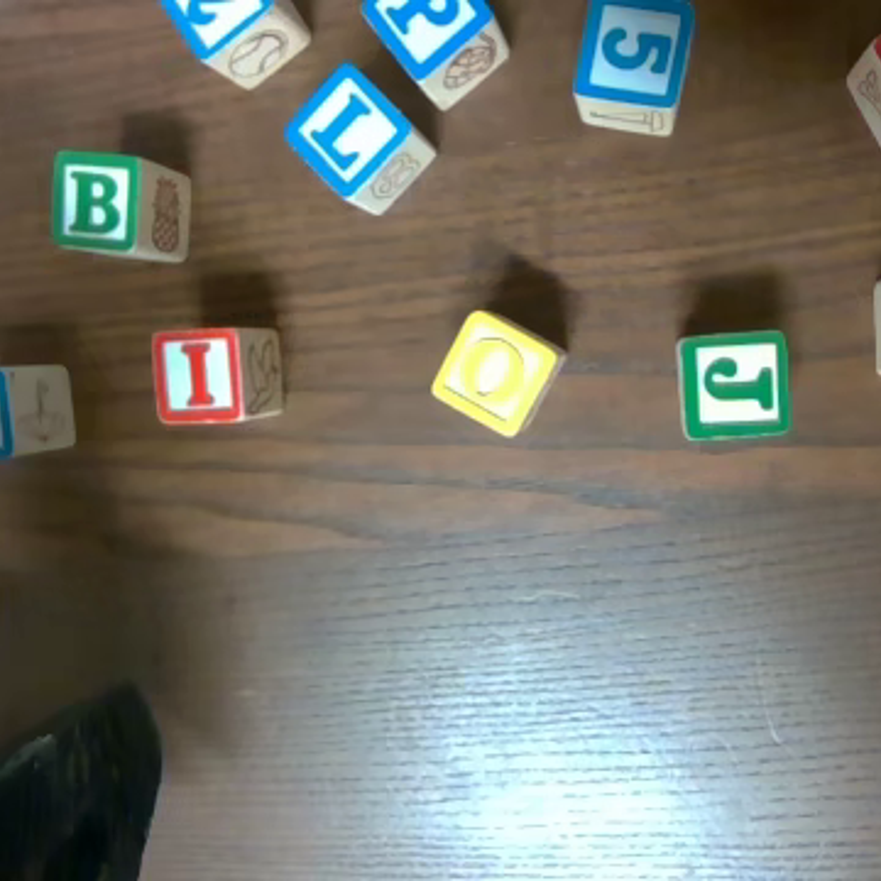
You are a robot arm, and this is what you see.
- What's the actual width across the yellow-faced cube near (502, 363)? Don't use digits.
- three centimetres
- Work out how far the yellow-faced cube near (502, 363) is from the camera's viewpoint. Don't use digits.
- twenty-four centimetres
